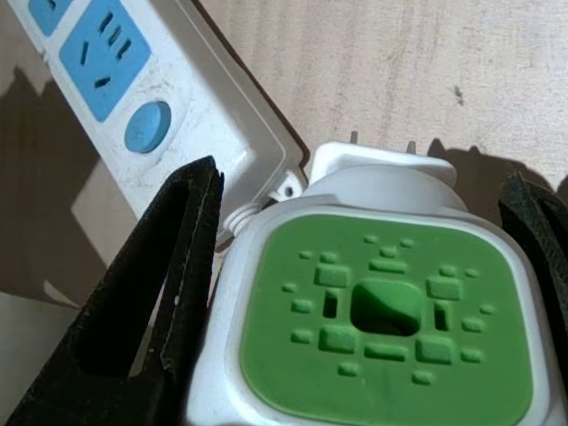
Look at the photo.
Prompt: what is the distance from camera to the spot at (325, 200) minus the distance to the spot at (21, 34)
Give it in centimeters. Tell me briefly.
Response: Close to -20.3cm.

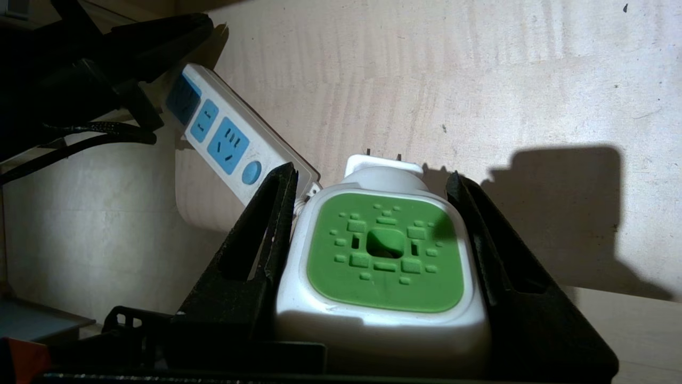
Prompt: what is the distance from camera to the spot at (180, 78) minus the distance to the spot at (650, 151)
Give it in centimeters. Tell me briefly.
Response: Close to 13.7cm.

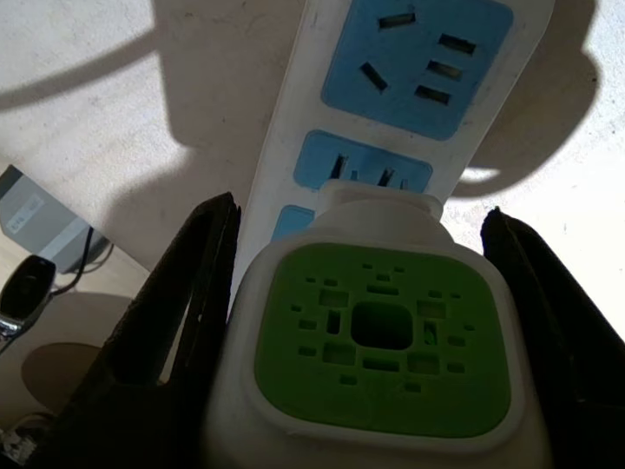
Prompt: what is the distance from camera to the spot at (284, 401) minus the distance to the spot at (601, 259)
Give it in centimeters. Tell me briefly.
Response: Close to -10.8cm.

